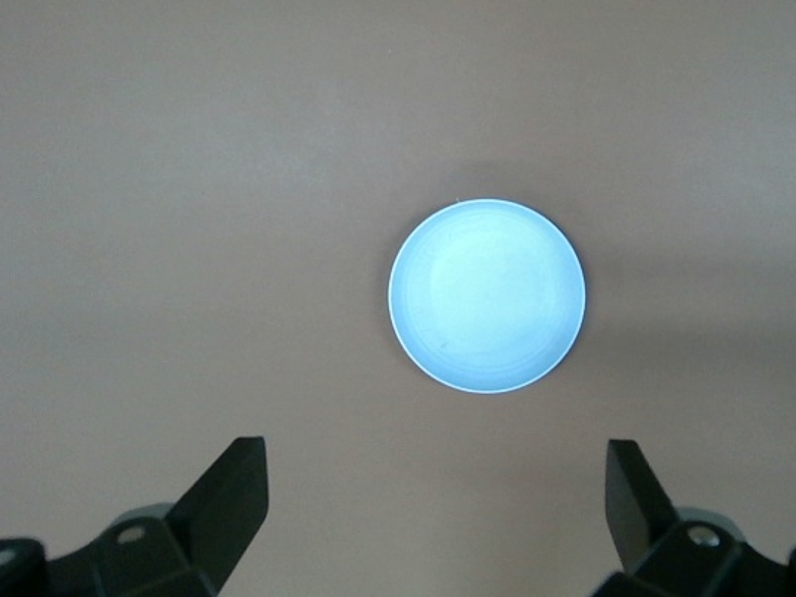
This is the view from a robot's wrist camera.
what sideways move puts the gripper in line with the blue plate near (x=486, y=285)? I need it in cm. 2.4 centimetres right
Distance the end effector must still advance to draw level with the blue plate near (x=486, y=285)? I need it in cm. approximately 43.8 centimetres
